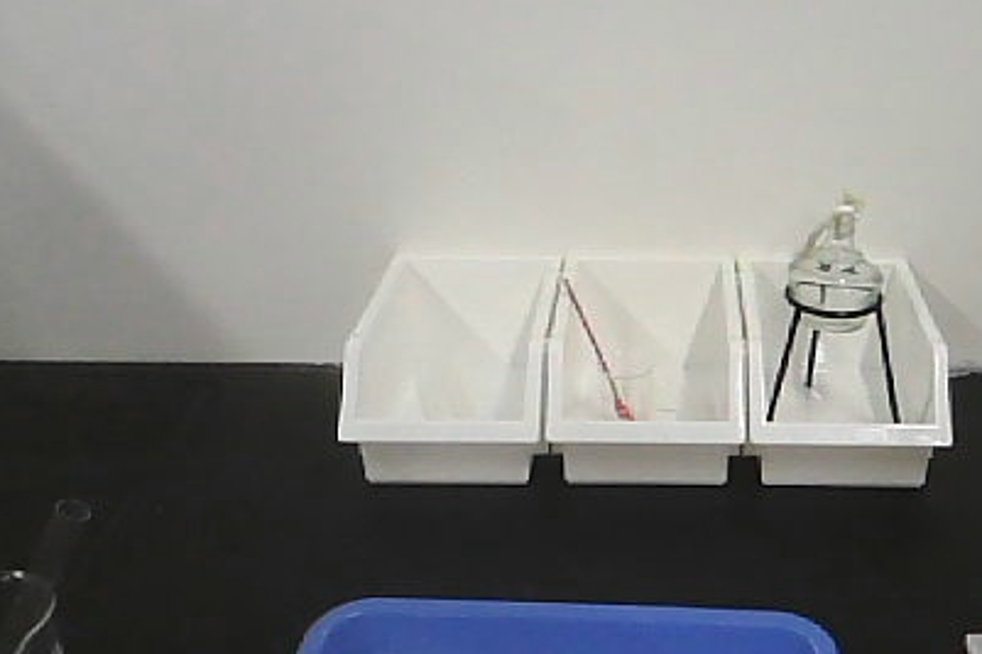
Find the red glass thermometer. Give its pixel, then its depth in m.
(618, 400), 1.041 m
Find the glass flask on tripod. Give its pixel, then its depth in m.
(836, 285), 1.005 m
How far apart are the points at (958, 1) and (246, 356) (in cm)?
72.8
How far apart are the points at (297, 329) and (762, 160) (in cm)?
46.4
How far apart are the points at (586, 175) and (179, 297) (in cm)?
40.6
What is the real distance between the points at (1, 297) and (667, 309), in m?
0.627
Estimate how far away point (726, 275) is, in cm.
108.9
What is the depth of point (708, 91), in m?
1.042
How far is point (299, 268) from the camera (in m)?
1.112
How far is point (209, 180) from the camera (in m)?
1.087
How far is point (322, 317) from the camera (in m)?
1.135
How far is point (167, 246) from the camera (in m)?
1.116
